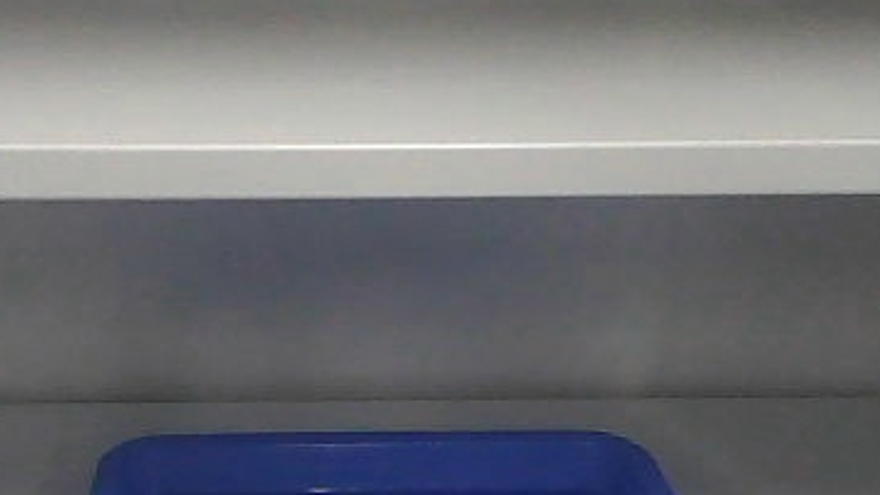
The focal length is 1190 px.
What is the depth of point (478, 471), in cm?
73.3
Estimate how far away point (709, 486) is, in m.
0.75
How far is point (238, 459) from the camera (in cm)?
73.1
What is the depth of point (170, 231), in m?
0.81
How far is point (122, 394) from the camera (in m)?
0.85
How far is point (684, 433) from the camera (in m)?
0.81
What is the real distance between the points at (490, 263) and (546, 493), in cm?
18.1
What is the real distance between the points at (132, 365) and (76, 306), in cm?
5.8
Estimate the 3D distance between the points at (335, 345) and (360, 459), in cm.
14.1
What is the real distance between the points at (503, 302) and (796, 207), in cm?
20.8
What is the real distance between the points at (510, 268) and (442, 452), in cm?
16.4
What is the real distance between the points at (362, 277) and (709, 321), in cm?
25.0
